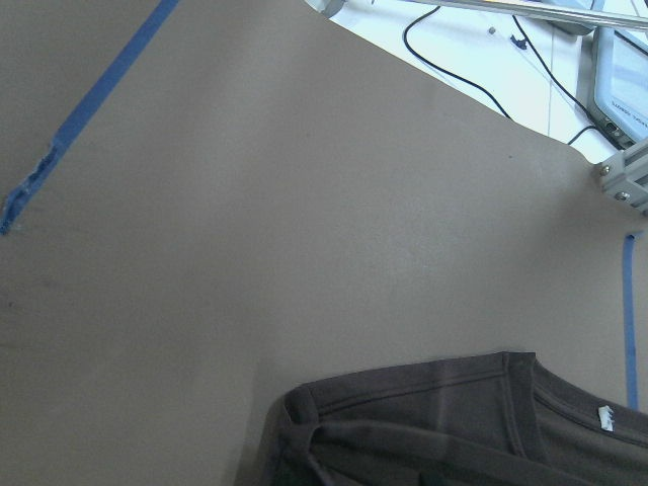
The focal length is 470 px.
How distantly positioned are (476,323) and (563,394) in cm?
7.5

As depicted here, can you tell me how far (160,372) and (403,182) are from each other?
0.200m

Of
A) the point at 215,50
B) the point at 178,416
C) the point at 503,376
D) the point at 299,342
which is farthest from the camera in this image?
the point at 215,50

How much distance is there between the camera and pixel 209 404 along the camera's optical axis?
0.229 meters

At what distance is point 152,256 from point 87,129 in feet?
0.274

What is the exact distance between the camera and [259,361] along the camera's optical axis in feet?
0.808

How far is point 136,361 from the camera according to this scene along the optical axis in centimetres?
22.5

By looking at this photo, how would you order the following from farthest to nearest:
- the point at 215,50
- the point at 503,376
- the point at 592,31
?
1. the point at 592,31
2. the point at 215,50
3. the point at 503,376

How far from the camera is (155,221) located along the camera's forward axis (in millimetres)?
256

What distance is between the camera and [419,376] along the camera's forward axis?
0.902 feet

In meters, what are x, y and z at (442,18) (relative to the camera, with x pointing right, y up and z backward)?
(0.156, 0.300, -0.621)

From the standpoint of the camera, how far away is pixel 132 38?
0.975 feet

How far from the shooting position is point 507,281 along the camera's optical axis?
33.0 cm

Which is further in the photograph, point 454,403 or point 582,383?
point 582,383

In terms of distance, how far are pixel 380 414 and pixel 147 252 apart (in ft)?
0.499

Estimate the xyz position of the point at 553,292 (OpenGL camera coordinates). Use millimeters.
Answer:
(167, -34, -343)

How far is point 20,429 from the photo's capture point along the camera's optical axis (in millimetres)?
198

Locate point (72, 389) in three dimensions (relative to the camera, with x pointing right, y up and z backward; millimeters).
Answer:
(-113, -64, -211)

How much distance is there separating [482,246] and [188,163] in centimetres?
20.6

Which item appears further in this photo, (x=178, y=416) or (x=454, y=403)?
(x=454, y=403)

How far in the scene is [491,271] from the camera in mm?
328

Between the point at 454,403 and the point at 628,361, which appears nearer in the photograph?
the point at 454,403

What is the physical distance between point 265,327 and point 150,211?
0.293 ft
